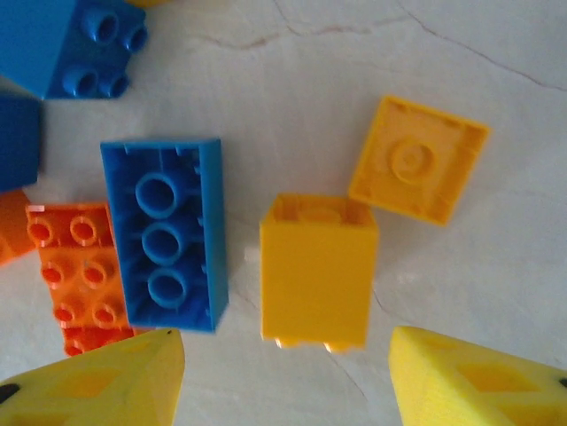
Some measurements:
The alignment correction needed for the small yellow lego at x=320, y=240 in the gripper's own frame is 10 millimetres right and 24 millimetres up.
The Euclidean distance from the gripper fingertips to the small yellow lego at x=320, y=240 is 30 millimetres.
